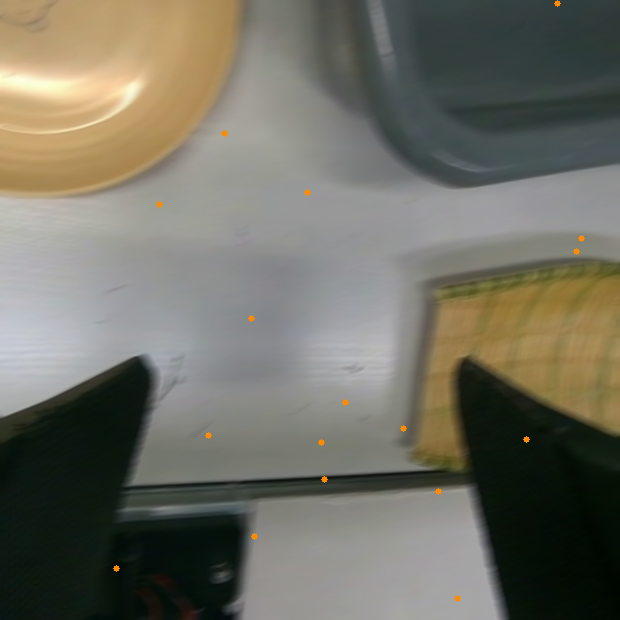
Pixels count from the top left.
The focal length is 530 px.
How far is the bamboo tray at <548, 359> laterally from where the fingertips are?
179 mm right
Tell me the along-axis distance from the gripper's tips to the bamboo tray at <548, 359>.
~141 mm
